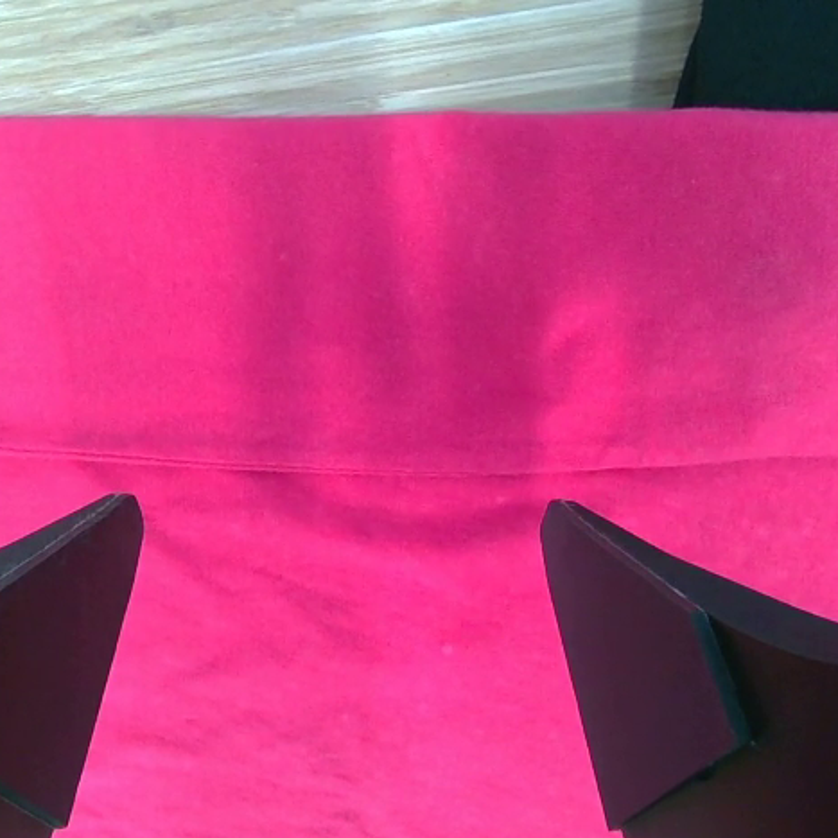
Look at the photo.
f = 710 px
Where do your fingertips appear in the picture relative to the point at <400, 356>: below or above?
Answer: below
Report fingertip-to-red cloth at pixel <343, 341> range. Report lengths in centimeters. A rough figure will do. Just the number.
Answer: 8
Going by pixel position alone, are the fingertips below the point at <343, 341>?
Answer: yes
